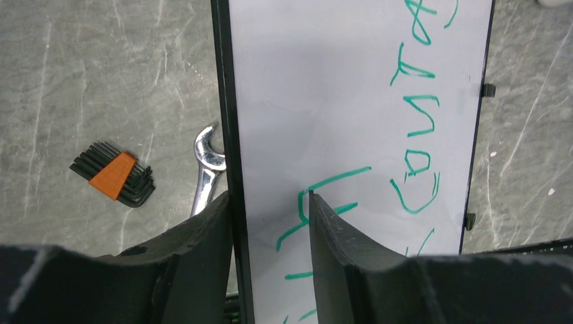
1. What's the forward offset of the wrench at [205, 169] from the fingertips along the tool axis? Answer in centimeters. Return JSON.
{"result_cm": 11.1}
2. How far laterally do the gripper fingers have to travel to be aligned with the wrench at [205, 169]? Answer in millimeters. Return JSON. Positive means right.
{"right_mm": -81}
